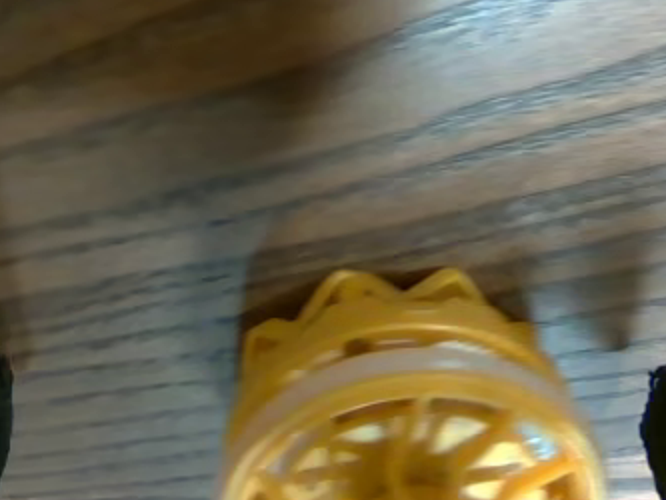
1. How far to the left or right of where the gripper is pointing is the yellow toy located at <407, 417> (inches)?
0.4 in to the right.
